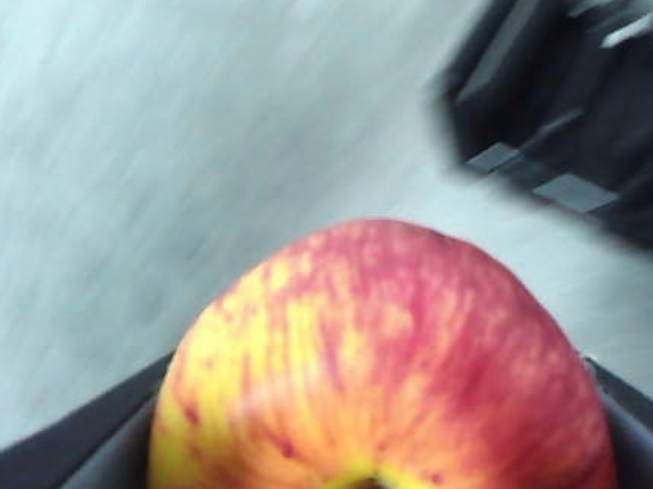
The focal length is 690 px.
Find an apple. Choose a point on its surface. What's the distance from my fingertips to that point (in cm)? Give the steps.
Where the fingertips would meet: at (389, 366), depth ≈ 13.4 cm
Apple: at (380, 388), depth ≈ 8.2 cm
Forward = object depth − fingertip depth = 8.2 − 13.4 = -5.2 cm
Right of the fingertips ≈ -0.1 cm
Down from the fingertips ≈ -0.7 cm
Total distance = √(forward² + right² + down²) = √((-5.2)² + (-0.1)² + (-0.7)²) = 5.2 cm
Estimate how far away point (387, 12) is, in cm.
40.1
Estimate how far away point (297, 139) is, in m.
0.38
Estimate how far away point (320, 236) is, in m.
0.10
